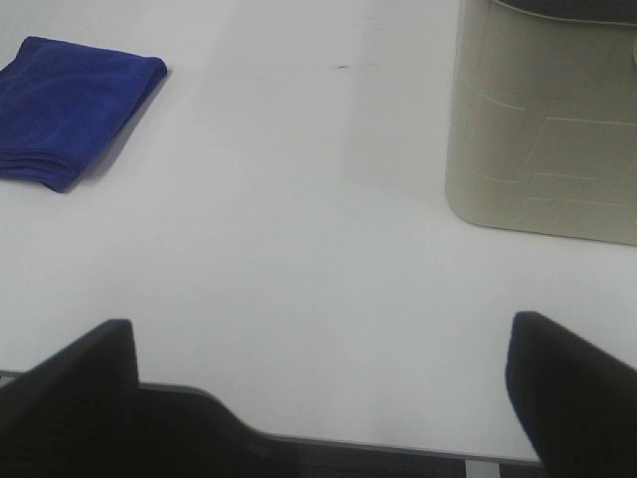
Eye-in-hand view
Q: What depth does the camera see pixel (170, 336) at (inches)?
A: 13.9 inches, roughly.
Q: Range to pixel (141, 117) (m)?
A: I'd say 0.480 meters.
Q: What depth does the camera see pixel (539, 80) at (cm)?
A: About 23.7 centimeters from the camera.
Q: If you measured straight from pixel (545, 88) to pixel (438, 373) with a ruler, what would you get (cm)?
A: I get 18.7 centimeters.
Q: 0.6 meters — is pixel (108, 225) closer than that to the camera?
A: Yes.
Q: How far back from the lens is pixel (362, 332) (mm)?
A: 345 millimeters or so.
